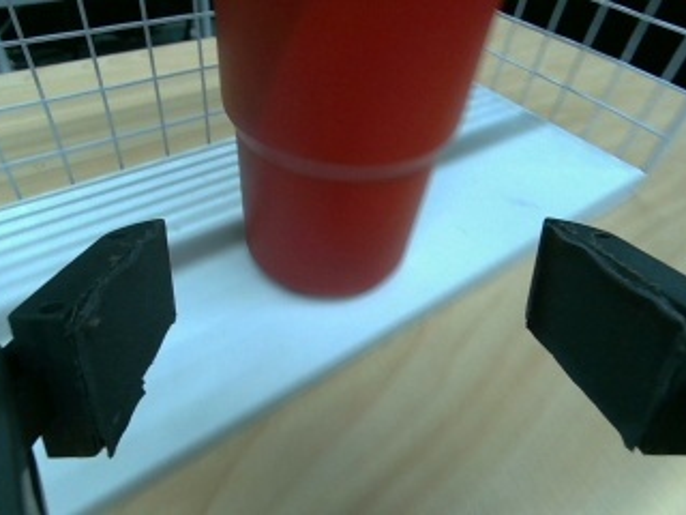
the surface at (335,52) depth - 11.9 centimeters
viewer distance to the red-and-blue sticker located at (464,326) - no red-and-blue sticker visible
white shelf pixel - (528,202)
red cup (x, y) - (337,138)
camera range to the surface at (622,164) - 30.3 centimeters
